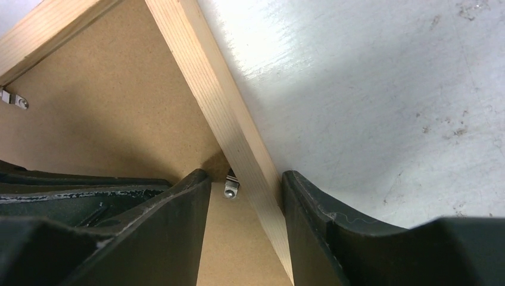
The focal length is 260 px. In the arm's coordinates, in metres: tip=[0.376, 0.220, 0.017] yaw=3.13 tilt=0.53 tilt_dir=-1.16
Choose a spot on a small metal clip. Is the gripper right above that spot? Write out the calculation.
Small metal clip: pixel (18, 99)
Going straight down, the gripper lands at: (245, 174)
Gap right in the picture: about -0.153 m
Gap up in the picture: about 0.035 m
Picture right, in the arm's axes = (cos(yaw), sin(yaw)) = (cos(3.13), sin(3.13)) = (-1.000, 0.012)
Picture up, in the arm's axes = (-sin(yaw), cos(yaw)) = (-0.012, -1.000)
Move = gap right * picture right + gap up * picture up = -0.153 * (-1.000, 0.012) + 0.035 * (-0.012, -1.000) = (0.153, -0.037) m
Goal = tip + move = (0.376, 0.220) + (0.153, -0.037) = (0.529, 0.183) m
Distance to move = sqrt(0.153^2 + (-0.037)^2) = 0.157 m
Lined up (within 0.02 m)? 0.157 >= 0.02, so no
